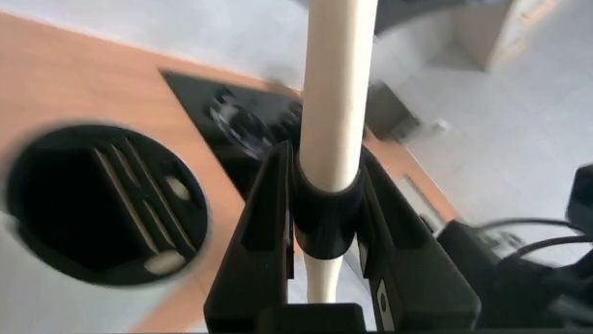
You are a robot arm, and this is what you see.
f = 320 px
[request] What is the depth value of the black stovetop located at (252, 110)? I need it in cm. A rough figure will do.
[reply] 93 centimeters or so.
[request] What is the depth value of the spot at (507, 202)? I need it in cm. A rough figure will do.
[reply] 174 centimeters or so.
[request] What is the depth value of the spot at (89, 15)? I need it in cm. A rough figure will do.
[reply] 63 centimeters or so.
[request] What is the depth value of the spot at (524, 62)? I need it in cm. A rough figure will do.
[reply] 171 centimeters or so.
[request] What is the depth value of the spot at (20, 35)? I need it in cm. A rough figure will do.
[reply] 49 centimeters or so.
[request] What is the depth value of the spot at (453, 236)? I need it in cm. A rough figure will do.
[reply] 22 centimeters or so.
